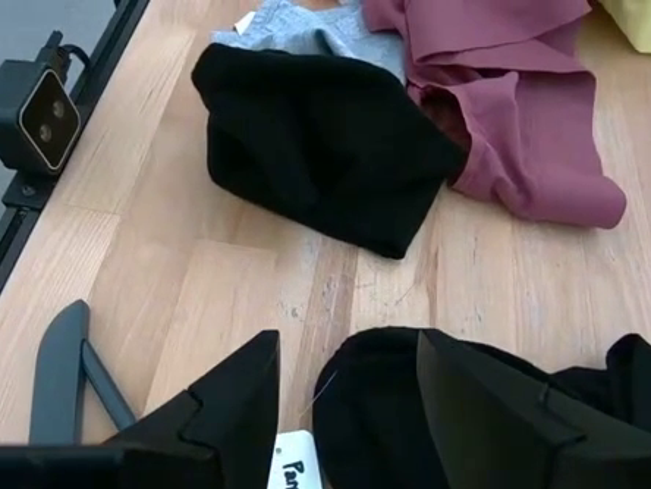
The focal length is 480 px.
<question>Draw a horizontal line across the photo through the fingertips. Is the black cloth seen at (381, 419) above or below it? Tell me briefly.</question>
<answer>The black cloth seen at (381, 419) appears below the fingertips in the photo.</answer>
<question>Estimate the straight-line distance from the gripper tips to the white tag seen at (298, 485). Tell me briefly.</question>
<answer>134mm away.</answer>
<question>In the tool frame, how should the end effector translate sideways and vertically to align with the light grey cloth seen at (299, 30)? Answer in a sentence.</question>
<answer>The gripper should go 11mm left and 89mm up.</answer>
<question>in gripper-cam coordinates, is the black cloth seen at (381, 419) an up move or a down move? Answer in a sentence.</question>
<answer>I'd say down.</answer>
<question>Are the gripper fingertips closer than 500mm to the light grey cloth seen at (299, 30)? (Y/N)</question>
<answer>Y</answer>
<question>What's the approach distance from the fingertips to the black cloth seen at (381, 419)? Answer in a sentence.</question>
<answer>The black cloth seen at (381, 419) is 71mm ahead.</answer>
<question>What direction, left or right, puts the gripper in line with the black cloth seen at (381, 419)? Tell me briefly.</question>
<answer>Confirmed: right.</answer>
